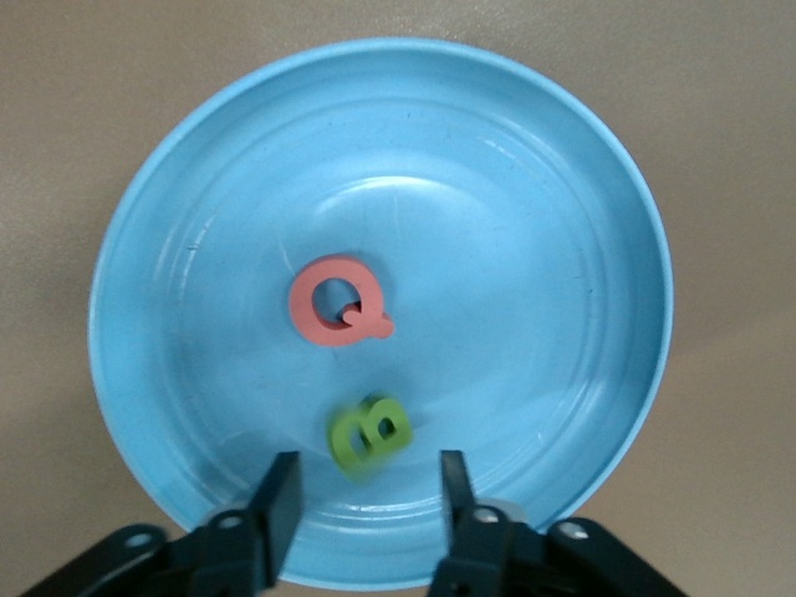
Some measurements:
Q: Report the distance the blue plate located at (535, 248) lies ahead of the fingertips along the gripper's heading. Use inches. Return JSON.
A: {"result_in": 0.9}
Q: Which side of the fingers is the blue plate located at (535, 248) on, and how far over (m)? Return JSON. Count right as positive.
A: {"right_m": 0.061}
